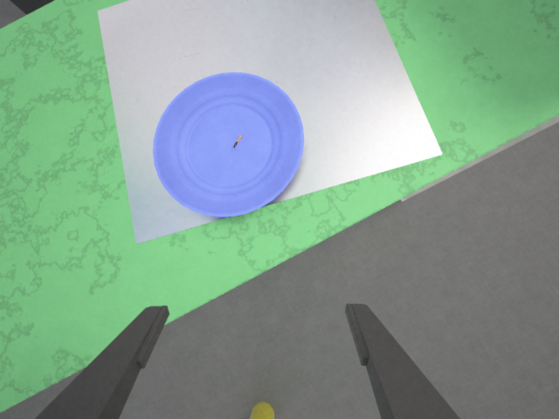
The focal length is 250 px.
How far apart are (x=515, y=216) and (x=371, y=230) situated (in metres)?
0.587

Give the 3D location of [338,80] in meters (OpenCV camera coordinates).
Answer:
(0.082, -0.179, 0.344)

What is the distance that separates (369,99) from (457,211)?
96.9cm

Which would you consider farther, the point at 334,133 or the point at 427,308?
the point at 427,308

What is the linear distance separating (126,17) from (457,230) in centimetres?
124.4

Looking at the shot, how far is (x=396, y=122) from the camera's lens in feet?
1.070

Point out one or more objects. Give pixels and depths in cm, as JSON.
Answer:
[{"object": "plate", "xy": [210, 139], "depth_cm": 34.0}]

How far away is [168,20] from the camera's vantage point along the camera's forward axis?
38.6 cm

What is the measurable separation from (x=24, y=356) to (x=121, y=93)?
0.375 meters

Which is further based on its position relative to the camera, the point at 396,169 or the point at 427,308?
the point at 427,308

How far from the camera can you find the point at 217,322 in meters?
1.057

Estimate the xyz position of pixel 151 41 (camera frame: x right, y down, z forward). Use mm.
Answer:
(-197, -259, 382)

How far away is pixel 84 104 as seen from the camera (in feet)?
1.227

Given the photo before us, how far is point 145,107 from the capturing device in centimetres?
36.3

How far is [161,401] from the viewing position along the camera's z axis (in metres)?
1.022

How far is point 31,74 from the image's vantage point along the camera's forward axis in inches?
15.44

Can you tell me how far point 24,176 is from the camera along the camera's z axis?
361 millimetres

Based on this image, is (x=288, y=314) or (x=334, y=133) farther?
(x=288, y=314)
